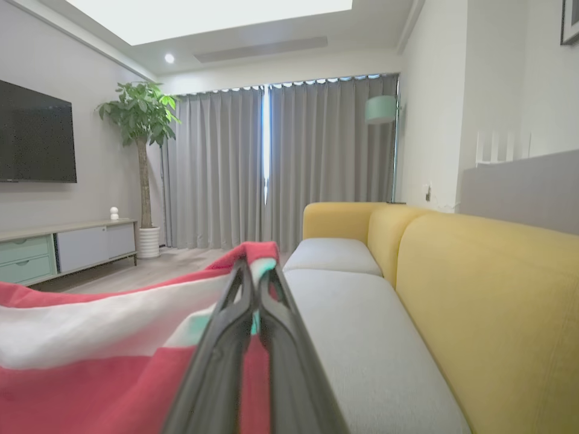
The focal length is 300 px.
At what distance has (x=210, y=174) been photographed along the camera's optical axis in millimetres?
3808

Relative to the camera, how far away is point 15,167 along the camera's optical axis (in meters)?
1.942

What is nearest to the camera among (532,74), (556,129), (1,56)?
(556,129)

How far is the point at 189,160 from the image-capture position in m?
3.827

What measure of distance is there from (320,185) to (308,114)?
828 millimetres

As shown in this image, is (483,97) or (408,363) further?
(483,97)

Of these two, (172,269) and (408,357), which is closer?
(408,357)

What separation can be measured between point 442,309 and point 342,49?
330.9cm

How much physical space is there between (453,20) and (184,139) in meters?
3.032

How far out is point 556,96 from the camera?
1.350m

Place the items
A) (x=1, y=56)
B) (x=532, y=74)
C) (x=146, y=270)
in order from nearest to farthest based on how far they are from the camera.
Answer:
(x=532, y=74)
(x=1, y=56)
(x=146, y=270)

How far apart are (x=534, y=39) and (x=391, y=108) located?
145.1 centimetres

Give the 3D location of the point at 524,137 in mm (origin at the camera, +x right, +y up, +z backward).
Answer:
(1117, 379, -1557)

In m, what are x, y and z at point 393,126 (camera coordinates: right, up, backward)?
(1.119, 0.982, -3.475)

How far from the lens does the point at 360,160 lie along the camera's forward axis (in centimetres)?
354.1

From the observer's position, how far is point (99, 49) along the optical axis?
2753mm

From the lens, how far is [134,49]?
10.112 ft

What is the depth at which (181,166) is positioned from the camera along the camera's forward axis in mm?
3843

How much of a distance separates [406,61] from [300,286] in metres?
2.796

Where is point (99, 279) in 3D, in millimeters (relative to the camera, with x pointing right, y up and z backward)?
(-1661, -548, -2392)

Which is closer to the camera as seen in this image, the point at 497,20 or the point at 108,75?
the point at 497,20

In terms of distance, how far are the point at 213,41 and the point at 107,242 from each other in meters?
2.278

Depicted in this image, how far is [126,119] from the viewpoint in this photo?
290.5 centimetres
